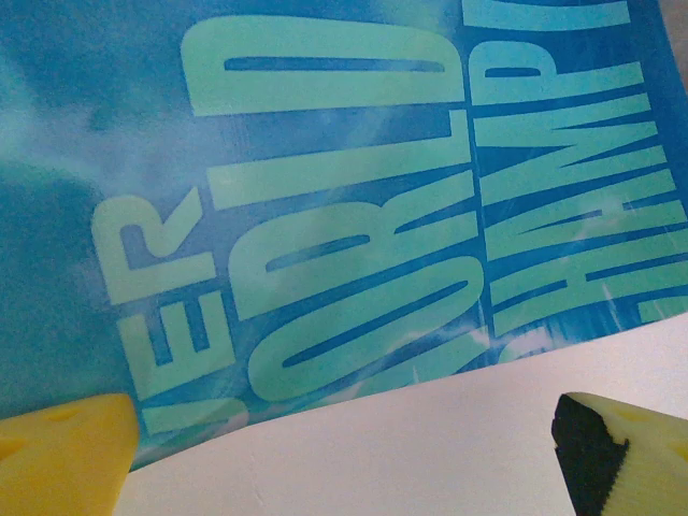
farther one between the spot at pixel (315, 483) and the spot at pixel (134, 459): The spot at pixel (315, 483)
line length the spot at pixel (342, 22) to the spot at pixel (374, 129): 3.3 cm
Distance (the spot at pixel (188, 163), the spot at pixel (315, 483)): 10.2 cm
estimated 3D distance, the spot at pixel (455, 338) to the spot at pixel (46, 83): 14.9 cm
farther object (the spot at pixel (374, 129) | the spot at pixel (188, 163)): The spot at pixel (374, 129)
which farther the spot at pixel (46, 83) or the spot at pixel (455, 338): The spot at pixel (455, 338)
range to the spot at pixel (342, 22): 12.5 cm
